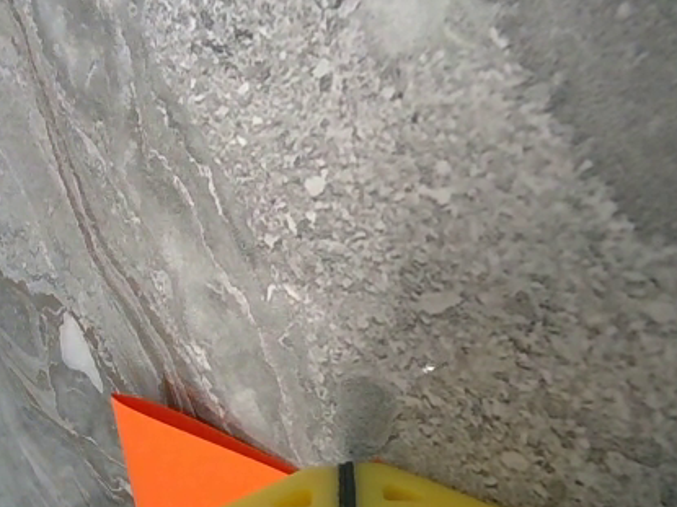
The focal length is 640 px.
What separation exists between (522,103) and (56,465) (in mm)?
189

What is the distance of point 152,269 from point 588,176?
0.087 m

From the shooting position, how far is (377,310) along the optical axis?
83 millimetres

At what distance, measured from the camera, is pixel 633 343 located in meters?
0.061

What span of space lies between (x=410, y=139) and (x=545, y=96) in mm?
17

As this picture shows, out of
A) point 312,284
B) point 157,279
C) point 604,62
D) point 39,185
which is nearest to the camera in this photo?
point 604,62

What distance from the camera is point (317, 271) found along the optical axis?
0.293 feet

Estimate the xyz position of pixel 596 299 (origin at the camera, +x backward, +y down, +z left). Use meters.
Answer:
(-0.062, 0.004, -0.025)

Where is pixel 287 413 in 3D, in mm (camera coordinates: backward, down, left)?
(-103, 26, 8)

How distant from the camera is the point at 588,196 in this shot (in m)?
0.060

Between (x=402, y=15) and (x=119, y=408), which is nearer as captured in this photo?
(x=402, y=15)

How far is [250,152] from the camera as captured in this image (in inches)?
3.65

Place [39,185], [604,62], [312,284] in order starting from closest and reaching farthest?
1. [604,62]
2. [312,284]
3. [39,185]

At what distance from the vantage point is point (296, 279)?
9.3 centimetres

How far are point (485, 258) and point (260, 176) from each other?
0.123 feet

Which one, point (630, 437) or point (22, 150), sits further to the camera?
point (22, 150)

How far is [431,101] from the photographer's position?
0.227 ft

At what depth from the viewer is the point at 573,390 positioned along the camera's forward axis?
2.62 inches

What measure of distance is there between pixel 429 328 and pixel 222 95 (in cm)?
4.6

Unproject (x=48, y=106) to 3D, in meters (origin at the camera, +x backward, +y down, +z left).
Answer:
(-0.135, -0.031, 0.062)

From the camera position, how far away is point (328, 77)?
0.078 metres

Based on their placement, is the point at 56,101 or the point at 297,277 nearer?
the point at 297,277

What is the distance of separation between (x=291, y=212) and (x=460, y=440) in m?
0.038
